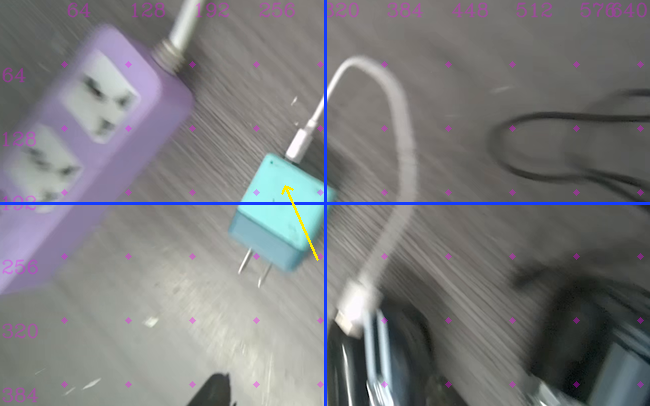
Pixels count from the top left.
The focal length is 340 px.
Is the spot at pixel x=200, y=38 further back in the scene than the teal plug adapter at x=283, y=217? Yes
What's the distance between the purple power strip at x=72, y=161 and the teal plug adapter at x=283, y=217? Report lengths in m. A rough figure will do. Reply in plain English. In the real scene, the purple power strip at x=72, y=161 and the teal plug adapter at x=283, y=217 are separated by 0.12 metres, point to point.
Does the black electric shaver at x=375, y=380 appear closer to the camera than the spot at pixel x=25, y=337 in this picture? Yes
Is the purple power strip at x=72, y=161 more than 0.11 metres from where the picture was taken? Yes
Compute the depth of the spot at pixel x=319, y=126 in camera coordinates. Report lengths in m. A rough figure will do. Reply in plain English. The spot at pixel x=319, y=126 sits 0.19 metres from the camera.
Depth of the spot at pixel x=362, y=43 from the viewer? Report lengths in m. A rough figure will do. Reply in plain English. The camera depth at the spot at pixel x=362, y=43 is 0.19 metres.
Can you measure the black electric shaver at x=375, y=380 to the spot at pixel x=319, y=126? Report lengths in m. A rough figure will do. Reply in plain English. distance from the black electric shaver at x=375, y=380 to the spot at pixel x=319, y=126 is roughly 0.12 metres
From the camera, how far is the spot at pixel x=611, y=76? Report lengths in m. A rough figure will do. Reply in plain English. Seen from the camera, the spot at pixel x=611, y=76 lies at a depth of 0.16 metres.
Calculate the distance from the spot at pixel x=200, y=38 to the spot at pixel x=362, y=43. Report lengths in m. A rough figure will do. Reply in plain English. The spot at pixel x=200, y=38 and the spot at pixel x=362, y=43 sit about 0.10 metres from each other.
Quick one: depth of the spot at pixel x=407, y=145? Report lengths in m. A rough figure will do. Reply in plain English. The camera is separated from the spot at pixel x=407, y=145 by 0.18 metres.
